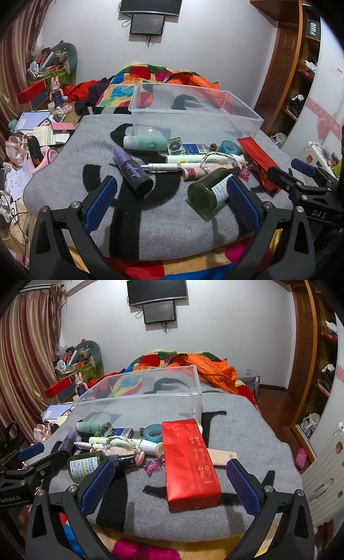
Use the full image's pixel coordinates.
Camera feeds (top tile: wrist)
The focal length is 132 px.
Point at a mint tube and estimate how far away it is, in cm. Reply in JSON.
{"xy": [146, 143], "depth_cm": 21.1}
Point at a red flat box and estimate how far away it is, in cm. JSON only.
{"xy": [257, 159], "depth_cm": 19.6}
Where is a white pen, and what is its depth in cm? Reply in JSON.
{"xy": [163, 166], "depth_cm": 18.4}
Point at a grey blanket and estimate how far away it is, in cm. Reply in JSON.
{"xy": [163, 221], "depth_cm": 12.7}
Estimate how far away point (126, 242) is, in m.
0.098
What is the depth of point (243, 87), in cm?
196.9
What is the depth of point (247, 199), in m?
0.072
